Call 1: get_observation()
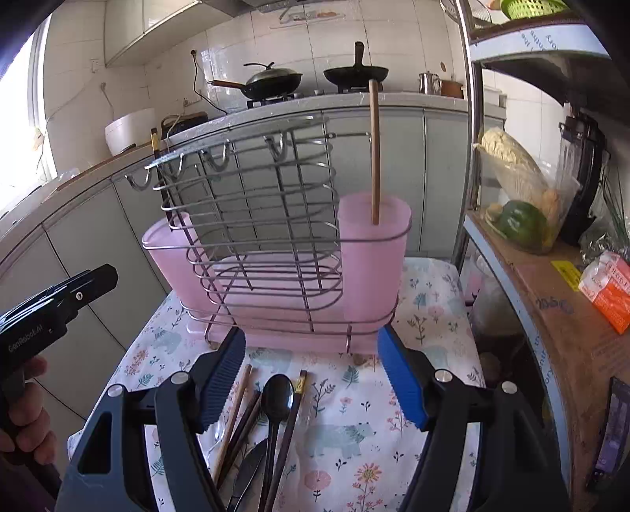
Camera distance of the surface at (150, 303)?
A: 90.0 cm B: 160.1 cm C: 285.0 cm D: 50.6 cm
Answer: A
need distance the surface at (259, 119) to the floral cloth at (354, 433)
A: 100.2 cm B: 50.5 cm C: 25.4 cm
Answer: A
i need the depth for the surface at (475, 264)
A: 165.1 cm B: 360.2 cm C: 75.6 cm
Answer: C
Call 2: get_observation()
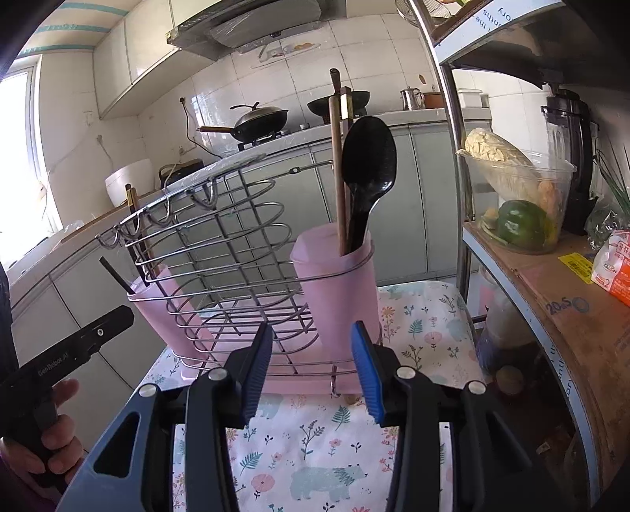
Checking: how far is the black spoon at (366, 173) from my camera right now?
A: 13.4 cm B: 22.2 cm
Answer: A
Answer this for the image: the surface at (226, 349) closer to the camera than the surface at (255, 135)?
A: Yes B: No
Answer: A
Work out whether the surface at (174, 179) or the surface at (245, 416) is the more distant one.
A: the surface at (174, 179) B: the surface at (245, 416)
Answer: A
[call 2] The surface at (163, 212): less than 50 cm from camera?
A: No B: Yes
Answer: A
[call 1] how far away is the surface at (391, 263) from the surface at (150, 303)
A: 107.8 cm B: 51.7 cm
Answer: A
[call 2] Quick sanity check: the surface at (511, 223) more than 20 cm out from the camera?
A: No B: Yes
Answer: B
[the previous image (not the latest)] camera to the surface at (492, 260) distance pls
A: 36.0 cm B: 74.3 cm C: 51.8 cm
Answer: A
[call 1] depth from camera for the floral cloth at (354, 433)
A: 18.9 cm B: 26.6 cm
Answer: A
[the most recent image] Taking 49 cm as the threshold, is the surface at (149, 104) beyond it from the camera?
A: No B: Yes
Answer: B
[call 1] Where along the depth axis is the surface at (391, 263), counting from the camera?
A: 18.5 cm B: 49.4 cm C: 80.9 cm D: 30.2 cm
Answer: A
